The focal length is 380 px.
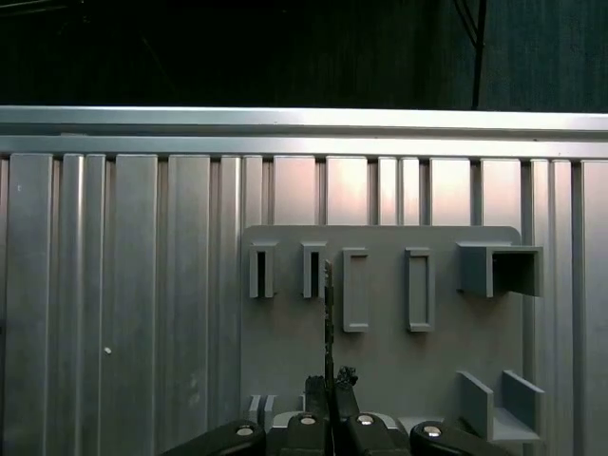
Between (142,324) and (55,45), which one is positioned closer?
(142,324)

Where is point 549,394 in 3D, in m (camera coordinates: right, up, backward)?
(0.188, -0.123, -0.284)

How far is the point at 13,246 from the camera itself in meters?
0.275

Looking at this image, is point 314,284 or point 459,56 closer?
point 314,284

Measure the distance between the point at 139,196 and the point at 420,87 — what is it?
1.031m

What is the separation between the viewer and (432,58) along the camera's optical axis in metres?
1.111

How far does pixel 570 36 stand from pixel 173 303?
1416 mm

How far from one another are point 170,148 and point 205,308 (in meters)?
0.122

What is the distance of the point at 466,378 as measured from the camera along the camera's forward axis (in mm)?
264

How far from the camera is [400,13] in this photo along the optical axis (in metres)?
1.115

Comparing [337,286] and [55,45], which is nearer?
[337,286]

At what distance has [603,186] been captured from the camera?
289mm

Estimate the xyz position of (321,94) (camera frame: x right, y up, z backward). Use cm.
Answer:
(5.5, 40.5, -110.0)

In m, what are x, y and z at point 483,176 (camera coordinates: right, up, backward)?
(0.138, 0.043, -0.286)

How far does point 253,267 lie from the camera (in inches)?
9.97

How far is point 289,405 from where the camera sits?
0.274m

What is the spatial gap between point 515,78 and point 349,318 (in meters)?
1.177

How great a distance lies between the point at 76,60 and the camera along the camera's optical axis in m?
1.092

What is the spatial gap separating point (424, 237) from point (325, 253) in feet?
0.257

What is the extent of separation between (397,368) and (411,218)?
111 mm

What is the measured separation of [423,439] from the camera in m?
0.098

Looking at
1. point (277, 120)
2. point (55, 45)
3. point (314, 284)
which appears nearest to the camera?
point (314, 284)

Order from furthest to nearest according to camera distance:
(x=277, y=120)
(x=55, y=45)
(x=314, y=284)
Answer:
(x=55, y=45)
(x=277, y=120)
(x=314, y=284)
